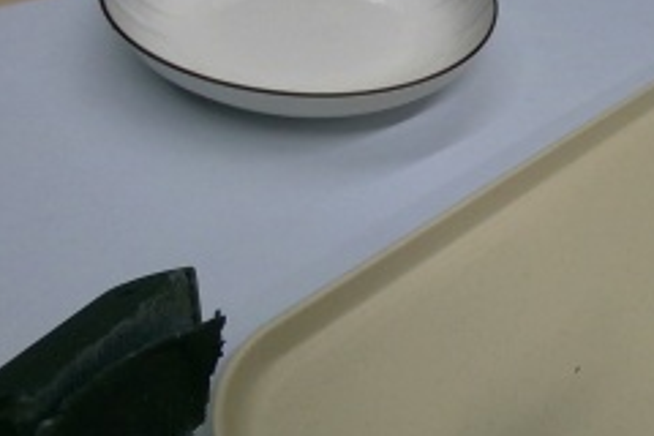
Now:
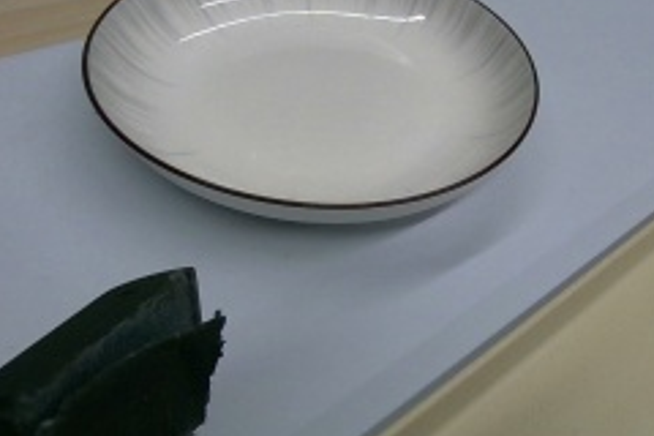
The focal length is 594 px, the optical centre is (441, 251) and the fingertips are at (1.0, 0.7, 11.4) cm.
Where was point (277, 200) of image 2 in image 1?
[274, 91]
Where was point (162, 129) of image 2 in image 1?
[171, 49]
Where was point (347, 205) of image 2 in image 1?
[335, 94]
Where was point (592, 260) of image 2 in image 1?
[549, 150]
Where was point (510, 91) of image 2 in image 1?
[476, 13]
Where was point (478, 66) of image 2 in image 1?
out of view
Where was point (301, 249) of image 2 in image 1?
[295, 144]
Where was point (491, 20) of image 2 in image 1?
out of view
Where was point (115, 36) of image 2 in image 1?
out of view
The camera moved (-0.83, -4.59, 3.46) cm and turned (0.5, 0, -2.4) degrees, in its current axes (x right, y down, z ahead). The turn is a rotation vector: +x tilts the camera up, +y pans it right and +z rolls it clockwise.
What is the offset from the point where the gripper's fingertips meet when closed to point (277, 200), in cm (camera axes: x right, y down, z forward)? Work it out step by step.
Same point in image 1: (274, 91)
Lens distortion: small
With the camera's turn undone = (274, 91) rotated by (-0.5, 0, 2.4) degrees = (281, 90)
Shift in y = 90 - 200 = -110 px
Pixels from centre = 90 - 251 = -161 px
Depth = (focal length * move down - pixels from centre * move ahead) / shift = (594 * (-4.59) - (-161) * 3.46) / (-110) = (-2726.46 - (-557.06)) / (-110) = -2169.4 / (-110) = 19.7 cm
Right of the camera = (x - centre x) * depth / focal length = (277 - 441) * 19.7 / 594 = -5.4 cm
Down from the camera = (y - centre y) * depth / focal length = (200 - 251) * 19.7 / 594 = -1.7 cm
Offset = (right, down, depth) - fingertips = (-5.4, -1.7, 19.7) - (1.0, 0.7, 11.4) = (-6.4, -2.4, 8.3) cm
Would the fingertips close on that exact spot? no
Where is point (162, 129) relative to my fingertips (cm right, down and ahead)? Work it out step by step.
Same point in image 1: (171, 49)
Lens distortion: small
With the camera's turn undone = (171, 49) rotated by (-0.5, 0, 2.4) degrees = (180, 44)
Shift in y = 44 - 129 = -85 px
Pixels from centre = 44 - 251 = -207 px
Depth = (focal length * move down - pixels from centre * move ahead) / shift = (594 * (-4.59) - (-207) * 3.46) / (-85) = (-2726.46 - (-716.22)) / (-85) = -2010.24 / (-85) = 23.6 cm
Right of the camera = (x - centre x) * depth / focal length = (162 - 441) * 23.6 / 594 = -11.1 cm
Down from the camera = (y - centre y) * depth / focal length = (129 - 251) * 23.6 / 594 = -4.8 cm
Offset = (right, down, depth) - fingertips = (-11.1, -4.8, 23.6) - (1.0, 0.7, 11.4) = (-12.1, -5.5, 12.2) cm
Would the fingertips close on that exact spot? no
